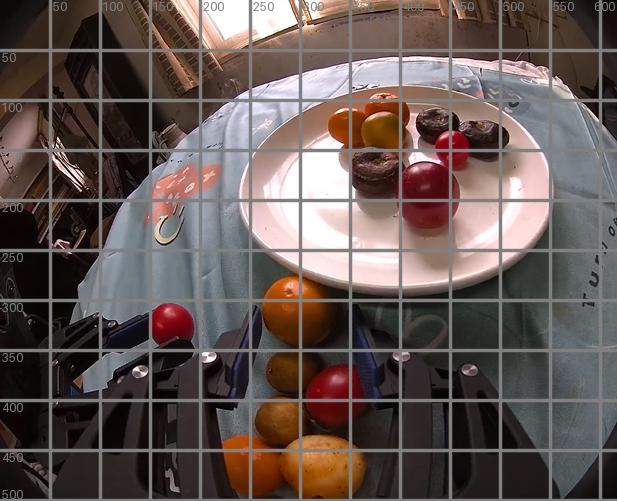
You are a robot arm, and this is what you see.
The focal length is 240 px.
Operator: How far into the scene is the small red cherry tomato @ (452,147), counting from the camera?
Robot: 139 mm.
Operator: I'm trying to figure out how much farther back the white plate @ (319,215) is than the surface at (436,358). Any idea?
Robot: 77 mm.
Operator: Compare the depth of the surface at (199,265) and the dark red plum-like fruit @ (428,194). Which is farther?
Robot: The surface at (199,265).
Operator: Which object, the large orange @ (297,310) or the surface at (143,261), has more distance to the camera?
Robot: The surface at (143,261).
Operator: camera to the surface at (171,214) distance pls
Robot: 278 mm.
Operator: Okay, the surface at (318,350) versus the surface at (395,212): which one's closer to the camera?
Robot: The surface at (318,350).
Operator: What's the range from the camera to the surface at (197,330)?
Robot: 156 mm.
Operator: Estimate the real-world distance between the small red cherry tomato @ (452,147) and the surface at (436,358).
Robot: 144 mm.
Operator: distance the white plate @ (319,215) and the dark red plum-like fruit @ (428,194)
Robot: 82 mm.
